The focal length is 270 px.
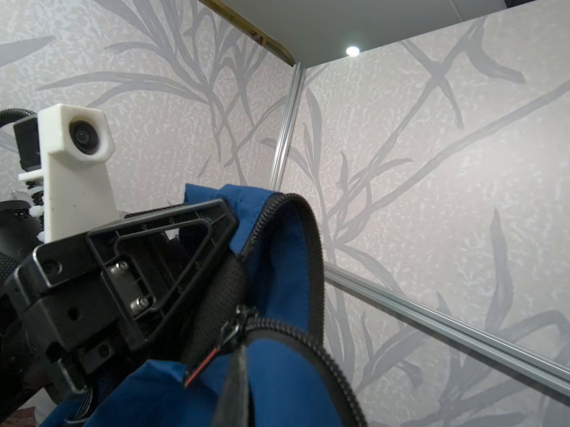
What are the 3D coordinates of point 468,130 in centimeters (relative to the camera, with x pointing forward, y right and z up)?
(57.6, 34.8, 15.2)

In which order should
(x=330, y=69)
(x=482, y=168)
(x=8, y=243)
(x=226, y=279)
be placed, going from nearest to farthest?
1. (x=226, y=279)
2. (x=8, y=243)
3. (x=482, y=168)
4. (x=330, y=69)

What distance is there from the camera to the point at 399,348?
0.607 m

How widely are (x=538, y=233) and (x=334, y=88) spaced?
21.92 inches

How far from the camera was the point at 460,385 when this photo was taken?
0.534m

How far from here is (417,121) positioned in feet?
2.110

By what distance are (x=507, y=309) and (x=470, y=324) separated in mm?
59

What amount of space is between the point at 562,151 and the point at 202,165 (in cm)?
71.7

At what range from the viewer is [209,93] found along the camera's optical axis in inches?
28.48

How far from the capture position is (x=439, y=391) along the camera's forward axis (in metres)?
0.553

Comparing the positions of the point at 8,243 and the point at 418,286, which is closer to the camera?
the point at 8,243

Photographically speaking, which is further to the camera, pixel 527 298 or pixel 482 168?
pixel 482 168

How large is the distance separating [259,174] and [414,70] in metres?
0.481

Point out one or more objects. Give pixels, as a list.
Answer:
- zipper slider [234,330]

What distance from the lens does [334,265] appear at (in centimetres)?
73.0

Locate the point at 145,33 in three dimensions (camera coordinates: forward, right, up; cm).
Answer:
(59.0, -33.1, 39.8)

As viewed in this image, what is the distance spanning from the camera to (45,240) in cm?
13.8

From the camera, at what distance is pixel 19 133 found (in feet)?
0.466
